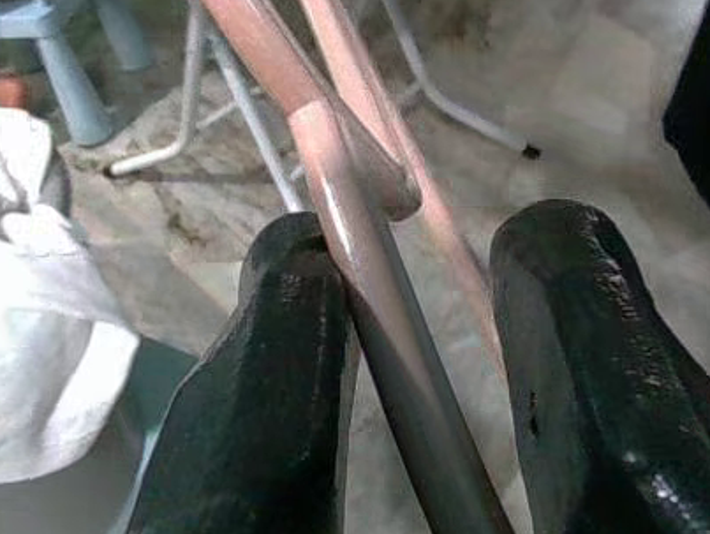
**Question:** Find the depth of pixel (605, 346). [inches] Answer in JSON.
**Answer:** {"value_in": 2.6}

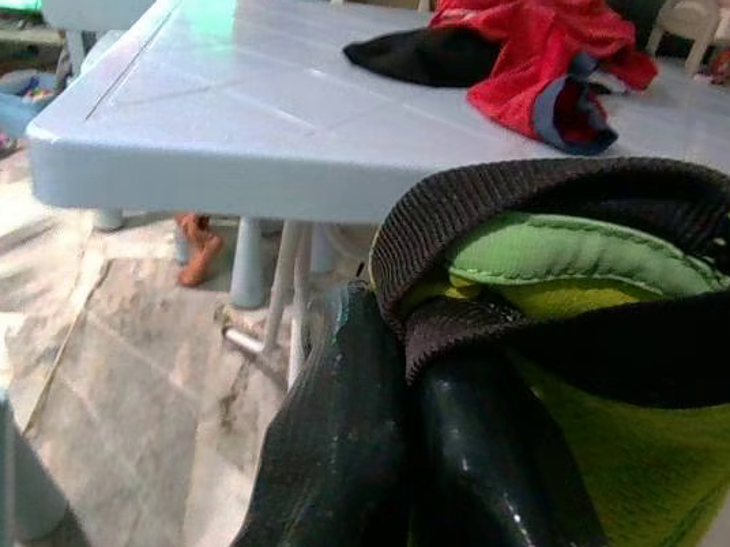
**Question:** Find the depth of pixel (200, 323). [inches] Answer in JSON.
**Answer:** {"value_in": 51.3}

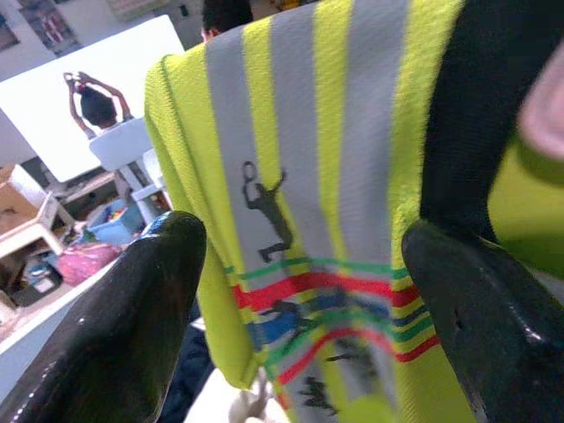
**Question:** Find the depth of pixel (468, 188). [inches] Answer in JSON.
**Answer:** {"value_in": 3.8}

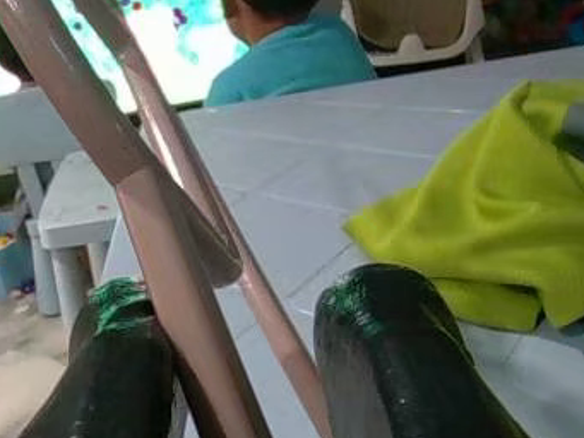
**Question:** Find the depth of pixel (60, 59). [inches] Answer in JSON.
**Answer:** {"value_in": 3.5}

